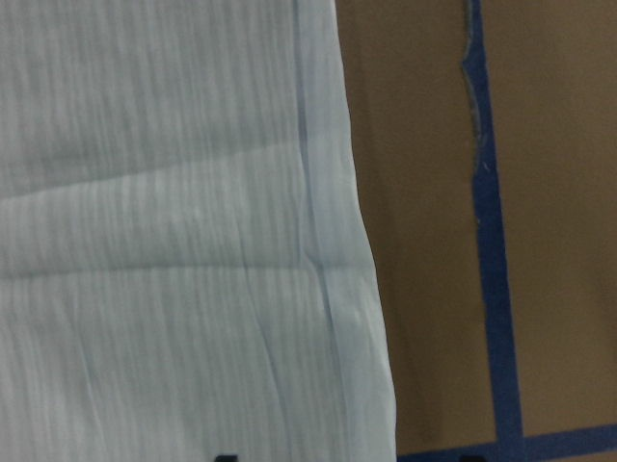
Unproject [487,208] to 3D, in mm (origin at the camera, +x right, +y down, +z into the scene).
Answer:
(62, -7, 157)

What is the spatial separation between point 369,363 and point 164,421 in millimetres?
73

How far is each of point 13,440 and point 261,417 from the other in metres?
0.08

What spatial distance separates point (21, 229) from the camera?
0.15 m

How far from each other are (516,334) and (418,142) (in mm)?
76

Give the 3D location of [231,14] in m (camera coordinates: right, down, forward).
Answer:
(-0.026, -0.073, 0.151)

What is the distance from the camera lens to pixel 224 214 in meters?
0.15

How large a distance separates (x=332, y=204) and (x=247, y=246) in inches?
1.26

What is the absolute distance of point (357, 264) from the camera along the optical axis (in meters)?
0.15

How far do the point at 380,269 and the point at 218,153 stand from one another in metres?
0.07

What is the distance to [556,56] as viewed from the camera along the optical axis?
15.7 centimetres

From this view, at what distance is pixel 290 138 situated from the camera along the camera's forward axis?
151mm

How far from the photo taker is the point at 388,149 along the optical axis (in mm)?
155

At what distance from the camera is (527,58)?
156mm

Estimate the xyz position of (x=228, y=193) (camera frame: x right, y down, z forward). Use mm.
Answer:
(-28, -12, 150)

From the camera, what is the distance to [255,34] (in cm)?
15.1

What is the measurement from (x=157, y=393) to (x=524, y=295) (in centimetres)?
13.2

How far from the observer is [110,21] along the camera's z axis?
0.15 m
